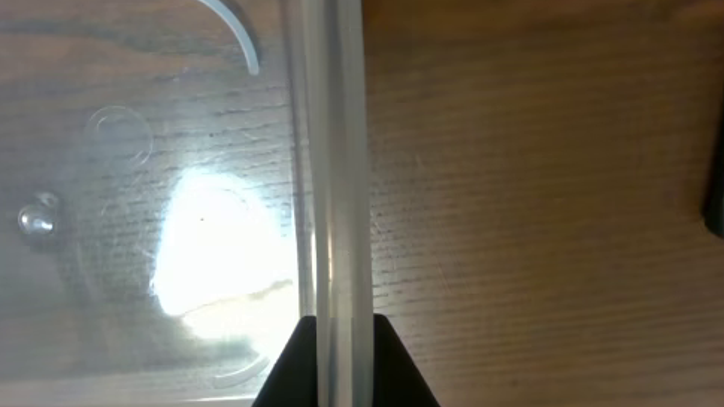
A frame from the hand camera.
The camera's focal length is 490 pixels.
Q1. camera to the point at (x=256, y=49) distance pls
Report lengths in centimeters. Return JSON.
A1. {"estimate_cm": 14.1}

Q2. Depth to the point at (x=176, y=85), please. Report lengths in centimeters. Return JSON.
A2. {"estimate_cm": 14.5}

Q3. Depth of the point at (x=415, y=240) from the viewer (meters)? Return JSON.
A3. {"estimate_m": 0.179}

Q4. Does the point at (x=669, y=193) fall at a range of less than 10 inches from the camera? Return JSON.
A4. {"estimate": true}

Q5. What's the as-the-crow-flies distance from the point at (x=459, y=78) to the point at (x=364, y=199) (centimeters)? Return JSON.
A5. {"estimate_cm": 5.0}

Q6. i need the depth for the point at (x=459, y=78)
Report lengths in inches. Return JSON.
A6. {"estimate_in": 6.0}

